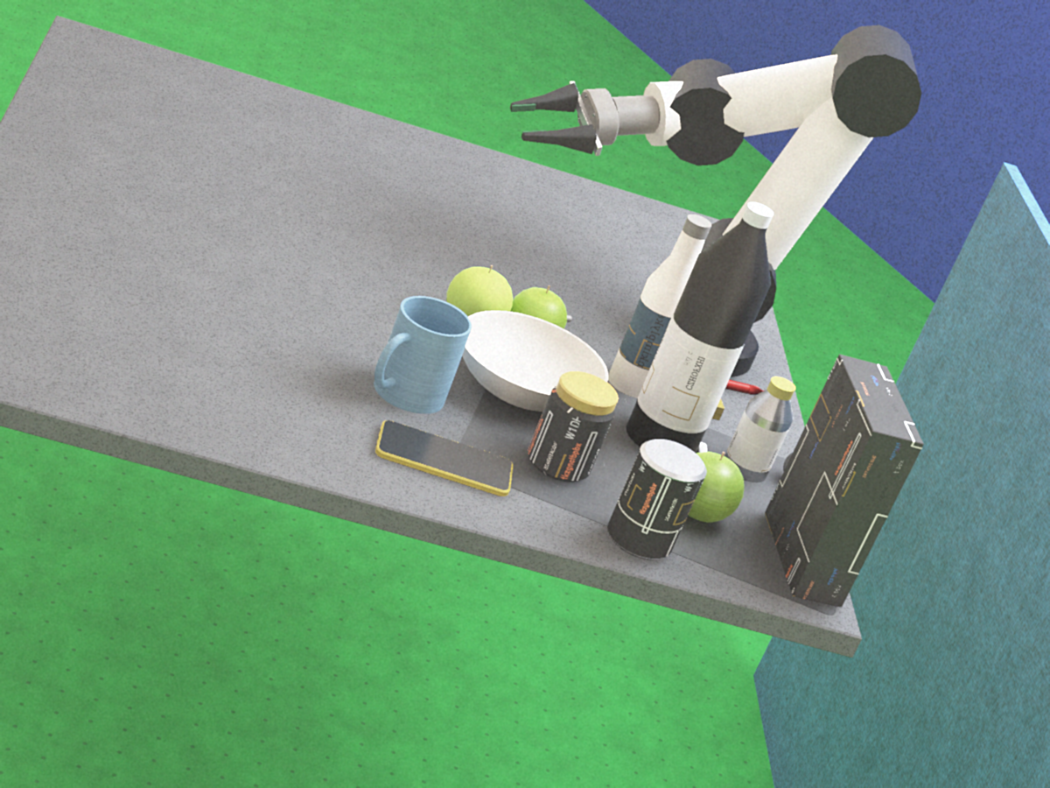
Input: Any idea how far the spot at (604, 382) is from the mug at (422, 355)? Roughly is fine. Tell me briefly.
Output: Around 0.2 m, point to point.
Input: How far off is the bottle at (705, 335) from whoever took this picture? Roughly is fine. Answer in a sentence.
Output: I'd estimate 2.3 m.
Input: Under 1 m from the camera, the spot at (605, 416)? True or false?
Output: false
Input: distance the spot at (862, 588) and the bottle at (705, 335)
Roughly is fine. Tell me briefly.
Output: Looks like 0.9 m.
